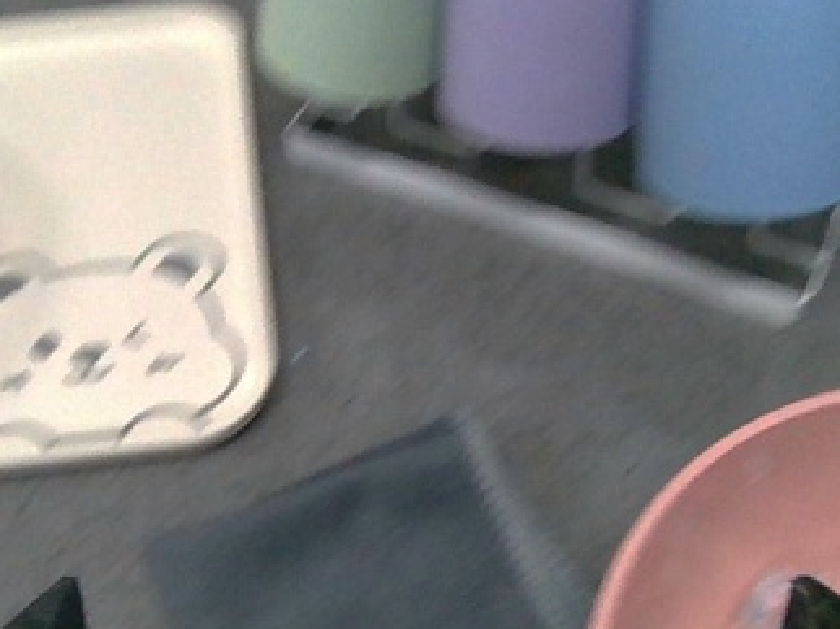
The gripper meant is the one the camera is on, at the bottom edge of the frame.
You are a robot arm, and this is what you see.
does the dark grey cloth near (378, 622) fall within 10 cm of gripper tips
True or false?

false

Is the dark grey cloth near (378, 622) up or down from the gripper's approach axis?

down

